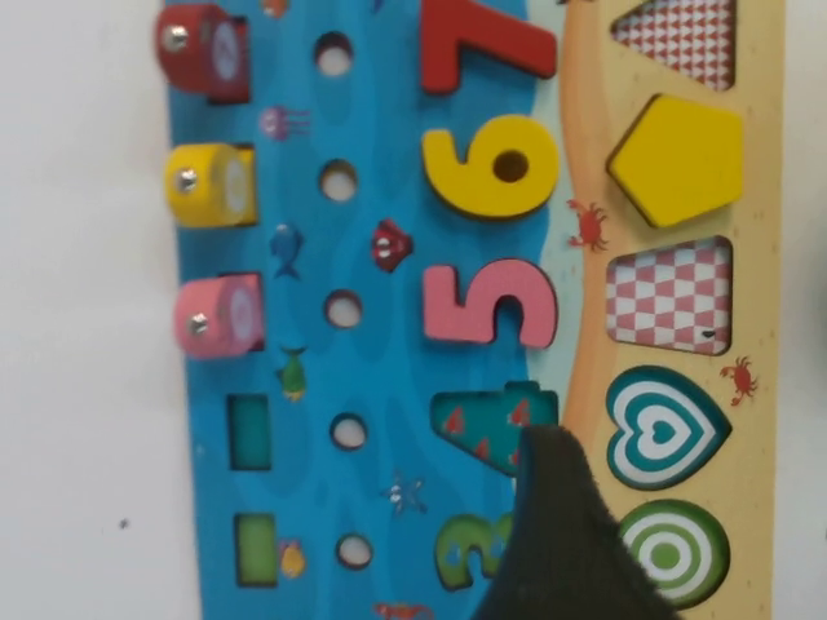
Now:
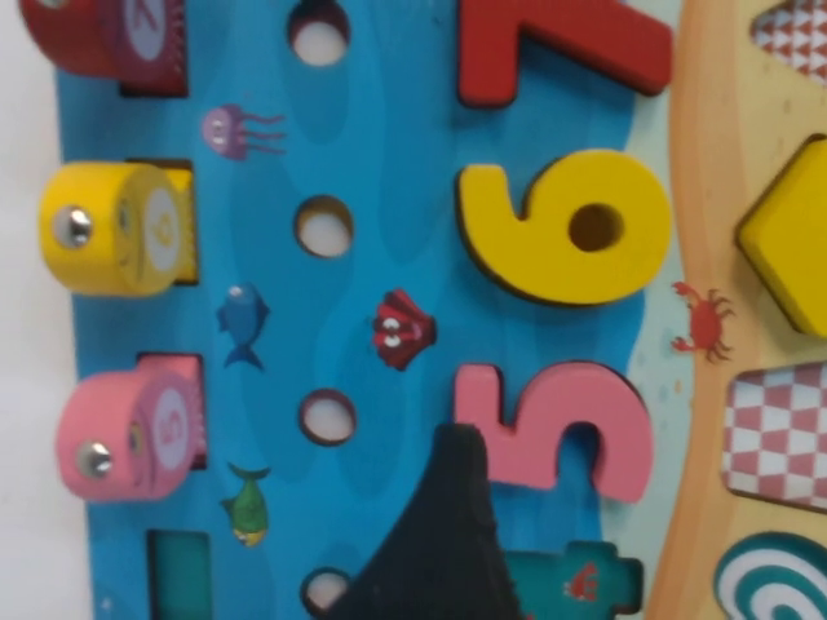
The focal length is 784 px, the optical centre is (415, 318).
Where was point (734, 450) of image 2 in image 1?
[617, 313]
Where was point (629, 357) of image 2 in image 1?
[540, 252]
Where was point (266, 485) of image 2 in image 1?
[304, 357]
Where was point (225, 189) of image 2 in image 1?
[271, 159]
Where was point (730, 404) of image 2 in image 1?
[613, 282]
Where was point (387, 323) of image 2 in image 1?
[380, 242]
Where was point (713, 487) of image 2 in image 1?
[602, 338]
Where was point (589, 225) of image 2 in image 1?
[509, 166]
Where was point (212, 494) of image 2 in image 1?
[268, 367]
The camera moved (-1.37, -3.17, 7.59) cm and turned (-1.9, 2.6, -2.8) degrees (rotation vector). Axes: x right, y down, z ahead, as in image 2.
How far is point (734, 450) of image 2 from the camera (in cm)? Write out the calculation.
Same point in image 1: (617, 313)
Lens distortion: small
Without the rotation = (617, 313) rotated by (1.9, -2.6, 2.8) degrees = (580, 296)
Shift in x = 580 - 734 = -154 px
Pixels from centre = 580 - 415 = 165 px
Depth = (focal length * move right - pixels from centre * move ahead) / shift = (784 * (-1.37) - 165 * 7.59) / (-154) = (-1074.08 - 1252.35) / (-154) = -2326.43 / (-154) = 15.1 cm
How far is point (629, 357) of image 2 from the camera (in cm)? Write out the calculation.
Same point in image 1: (540, 252)
Lens distortion: small
Without the rotation = (540, 252) rotated by (1.9, -2.6, 2.8) degrees = (508, 232)
Shift in y = 232 - 357 = -125 px
Pixels from centre = 232 - 318 = -86 px
Depth = (focal length * move down - pixels from centre * move ahead) / shift = (784 * (-3.17) - (-86) * 7.59) / (-125) = (-2485.28 - (-652.74)) / (-125) = -1832.54 / (-125) = 14.7 cm
